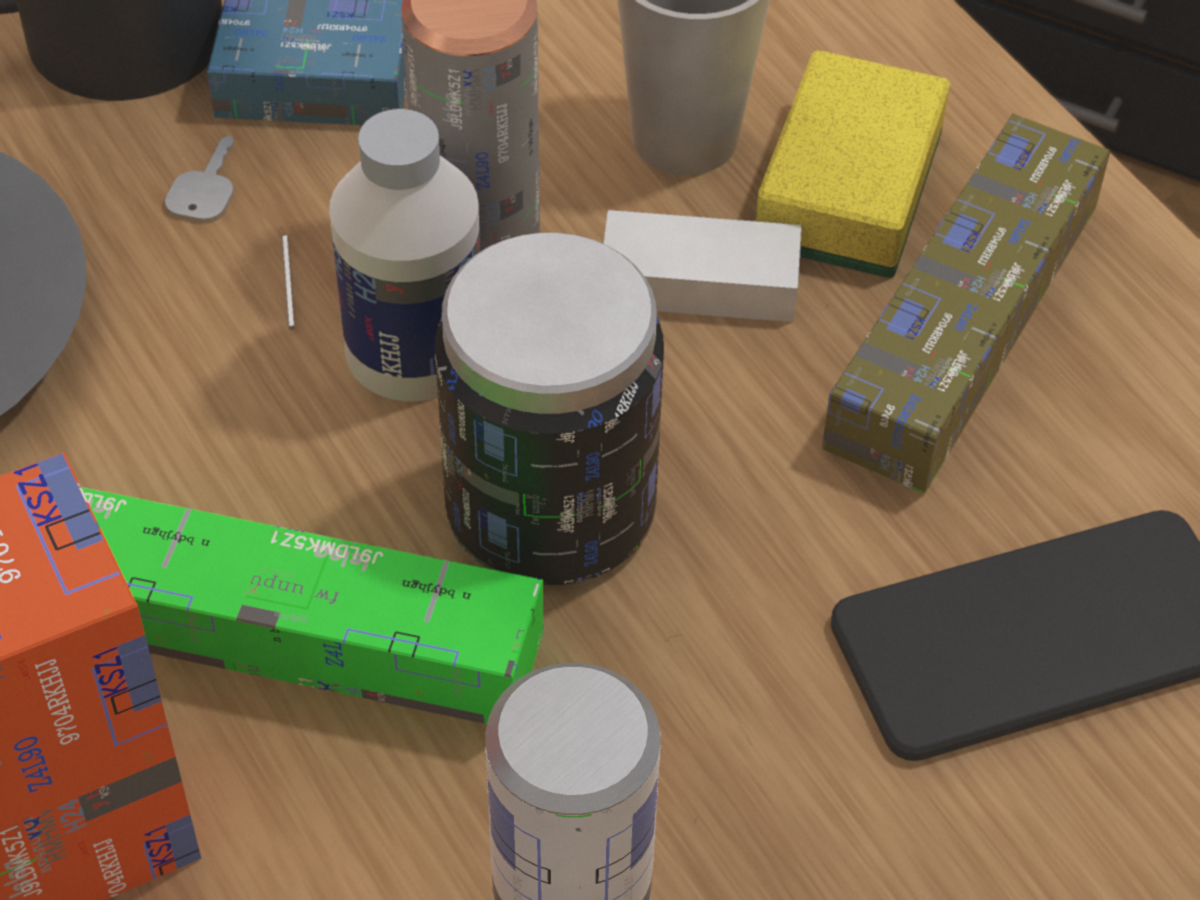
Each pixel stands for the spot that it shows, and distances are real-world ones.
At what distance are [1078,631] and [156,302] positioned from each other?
15.93 inches

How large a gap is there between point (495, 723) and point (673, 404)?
0.907 feet

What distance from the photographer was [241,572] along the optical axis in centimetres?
85.6

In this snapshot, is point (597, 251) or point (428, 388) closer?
point (597, 251)

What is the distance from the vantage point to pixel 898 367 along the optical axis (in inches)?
36.25

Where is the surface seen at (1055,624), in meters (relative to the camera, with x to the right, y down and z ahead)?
(0.172, 0.066, 0.880)

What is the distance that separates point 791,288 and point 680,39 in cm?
11.2

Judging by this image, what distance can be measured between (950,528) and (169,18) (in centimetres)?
41.5

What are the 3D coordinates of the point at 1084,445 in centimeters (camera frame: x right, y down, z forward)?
(19.6, -0.2, 94.4)

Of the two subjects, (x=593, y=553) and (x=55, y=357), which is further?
(x=55, y=357)

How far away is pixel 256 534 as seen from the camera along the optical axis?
866 mm

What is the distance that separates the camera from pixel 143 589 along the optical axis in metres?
0.850

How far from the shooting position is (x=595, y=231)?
101.5 centimetres

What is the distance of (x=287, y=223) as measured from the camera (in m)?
1.015

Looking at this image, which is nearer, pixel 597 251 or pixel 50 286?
pixel 597 251

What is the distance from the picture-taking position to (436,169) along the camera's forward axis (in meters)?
0.883

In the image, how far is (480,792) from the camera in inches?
33.14
